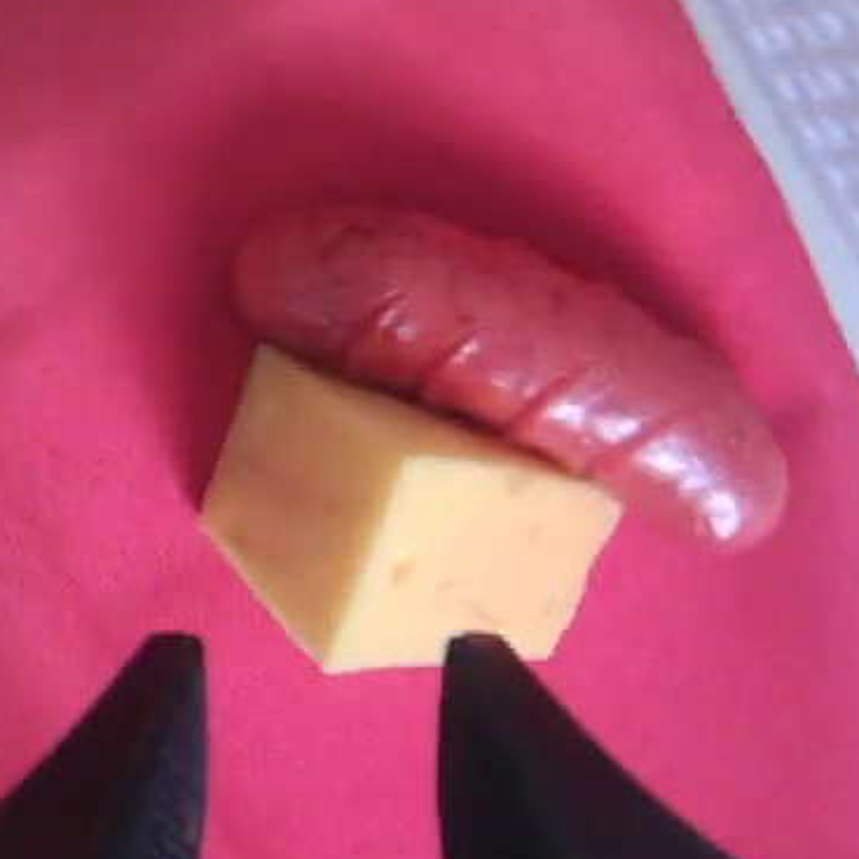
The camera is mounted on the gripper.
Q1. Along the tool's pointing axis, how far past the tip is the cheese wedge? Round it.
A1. Roughly 4 cm.

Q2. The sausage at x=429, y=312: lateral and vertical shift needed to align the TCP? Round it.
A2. Right by 2 cm and up by 3 cm.

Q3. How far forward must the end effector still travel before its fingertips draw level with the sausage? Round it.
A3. Roughly 6 cm.

